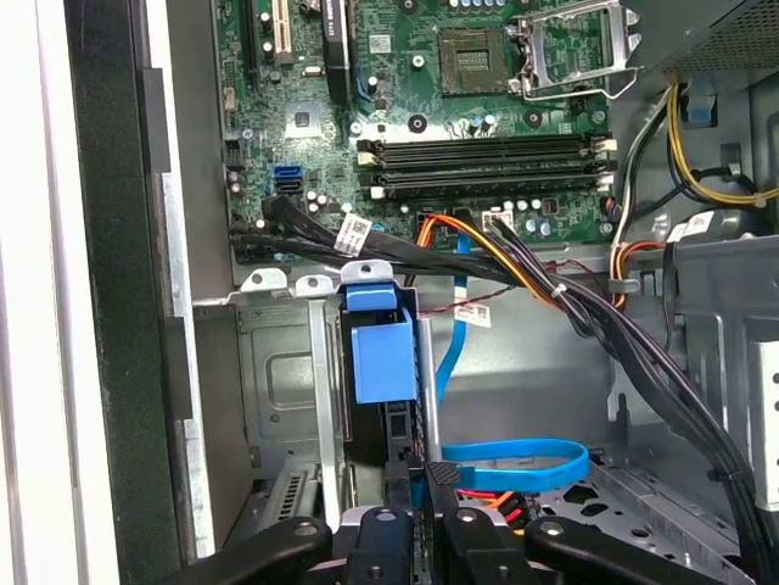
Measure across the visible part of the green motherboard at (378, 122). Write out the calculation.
Real size ≈ 24.6 cm
Edge pixels: (224, 122), (607, 122)
Size in the image = 607 - 224 = 383 px
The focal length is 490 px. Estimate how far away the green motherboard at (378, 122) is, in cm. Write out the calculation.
Depth = focal length · real size / size in the image = 490 · 24.6 / 383 = 31.5 cm
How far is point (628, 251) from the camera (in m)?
0.295
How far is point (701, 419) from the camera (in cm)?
20.9
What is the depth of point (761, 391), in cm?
17.1
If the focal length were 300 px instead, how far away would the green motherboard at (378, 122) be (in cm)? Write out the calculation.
Depth = focal length · real size / size in the image = 300 · 24.6 / 383 = 19.3 cm
